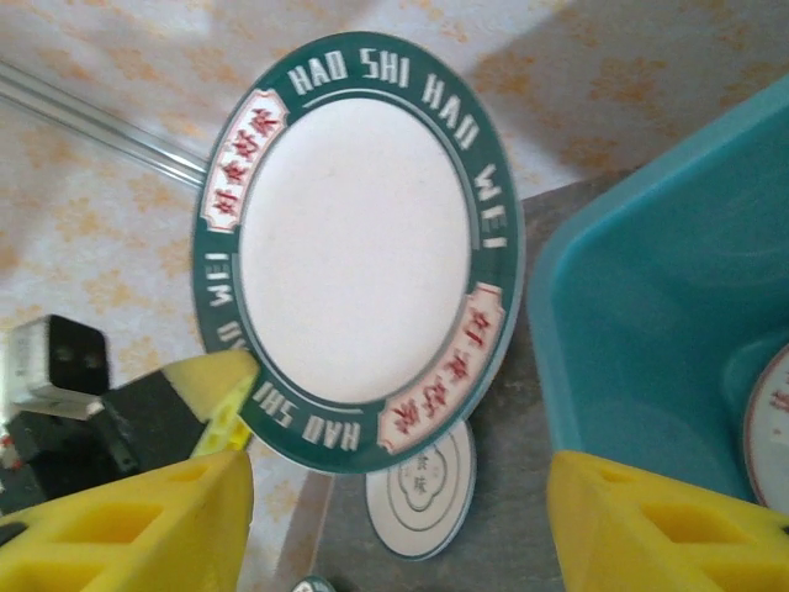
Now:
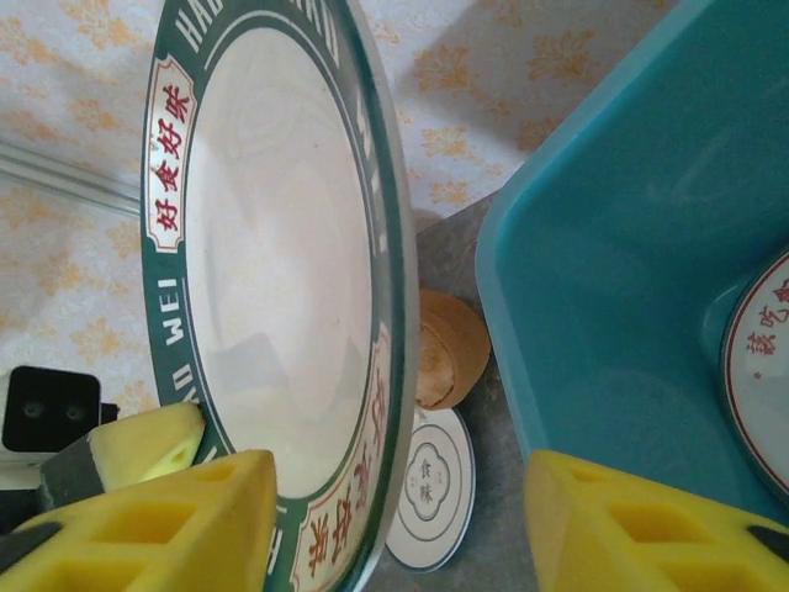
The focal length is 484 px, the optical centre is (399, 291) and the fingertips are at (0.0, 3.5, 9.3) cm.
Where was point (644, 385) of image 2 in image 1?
[662, 419]
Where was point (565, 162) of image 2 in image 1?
[636, 208]
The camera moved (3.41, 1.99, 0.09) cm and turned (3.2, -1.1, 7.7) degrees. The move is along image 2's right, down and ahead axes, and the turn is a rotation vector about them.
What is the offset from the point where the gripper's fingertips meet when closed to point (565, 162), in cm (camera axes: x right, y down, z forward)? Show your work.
Match in image 1: (636, 208)
Lens distortion: small
With the camera's turn undone = (636, 208) rotated by (-3.2, 1.1, -7.7) degrees = (634, 203)
Parallax in x = 634 − 565 = 69 px
Pixels from centre = 634 − 399 = 235 px
Depth = (focal length × move right − pixels from centre × move ahead) / parallax = (484 × 3.41 − 235 × 0.09) / 69 = (1650.44 − 21.15) / 69 = 1629.29 / 69 = 23.6 cm
Right of the camera = (x − centre x) × depth / focal length = (565 − 399) × 23.6 / 484 = 8.1 cm
Down from the camera = (y − centre y) × depth / focal length = (162 − 291) × 23.6 / 484 = -6.3 cm
From the fingertips = (right, down, depth) − fingertips = (8.1, -6.3, 23.6) − (0.0, 3.5, 9.3) = (8.1, -9.8, 14.3) cm
If I closed now, would that point be between the fingertips? no
